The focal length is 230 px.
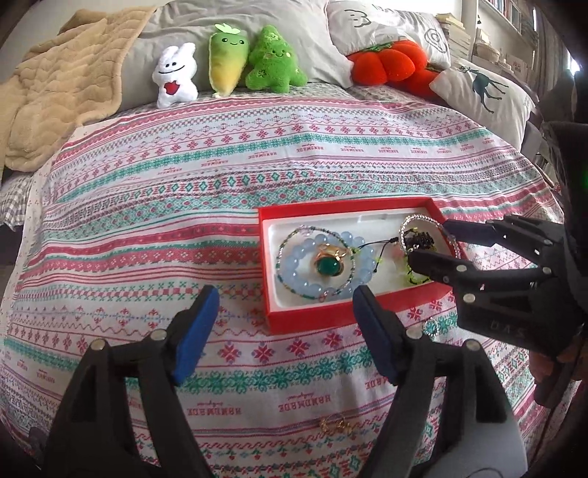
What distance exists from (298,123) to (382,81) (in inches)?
20.62

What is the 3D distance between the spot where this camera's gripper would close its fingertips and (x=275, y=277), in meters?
0.032

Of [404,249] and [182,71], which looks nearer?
[404,249]

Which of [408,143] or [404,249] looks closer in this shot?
[404,249]

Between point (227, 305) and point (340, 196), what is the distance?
16.8 centimetres

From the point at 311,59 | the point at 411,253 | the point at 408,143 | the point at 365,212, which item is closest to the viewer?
the point at 411,253

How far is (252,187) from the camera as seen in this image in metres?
0.257

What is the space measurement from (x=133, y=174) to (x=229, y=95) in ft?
1.109

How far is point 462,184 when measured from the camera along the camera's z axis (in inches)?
11.88

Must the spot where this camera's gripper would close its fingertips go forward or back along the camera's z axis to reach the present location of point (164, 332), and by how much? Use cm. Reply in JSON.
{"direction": "back", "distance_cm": 5.6}

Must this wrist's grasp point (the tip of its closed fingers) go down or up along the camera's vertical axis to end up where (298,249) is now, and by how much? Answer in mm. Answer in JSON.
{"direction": "up", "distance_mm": 21}

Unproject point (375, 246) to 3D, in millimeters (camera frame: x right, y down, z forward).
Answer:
(78, 13, 183)

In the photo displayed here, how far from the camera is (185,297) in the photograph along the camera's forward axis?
0.171 metres

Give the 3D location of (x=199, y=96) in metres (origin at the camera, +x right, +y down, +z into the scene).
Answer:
(-0.214, -0.343, 0.469)

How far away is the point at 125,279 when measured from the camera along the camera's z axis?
17.7 cm

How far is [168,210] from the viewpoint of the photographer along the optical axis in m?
0.226

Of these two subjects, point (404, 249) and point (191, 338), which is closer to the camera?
point (191, 338)

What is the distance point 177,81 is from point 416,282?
0.609m

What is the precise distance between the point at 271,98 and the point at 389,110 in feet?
0.835

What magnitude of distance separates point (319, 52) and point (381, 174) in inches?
20.14

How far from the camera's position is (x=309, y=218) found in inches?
7.69

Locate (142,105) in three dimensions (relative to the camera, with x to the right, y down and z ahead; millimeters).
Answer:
(-415, -368, 488)

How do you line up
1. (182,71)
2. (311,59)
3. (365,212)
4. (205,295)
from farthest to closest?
(311,59)
(182,71)
(365,212)
(205,295)

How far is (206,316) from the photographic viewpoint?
9.9 centimetres

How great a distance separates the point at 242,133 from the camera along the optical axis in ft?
1.092

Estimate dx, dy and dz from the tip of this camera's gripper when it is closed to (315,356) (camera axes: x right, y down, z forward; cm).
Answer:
(2.5, 6.2, 2.5)

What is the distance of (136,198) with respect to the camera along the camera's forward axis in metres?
0.234
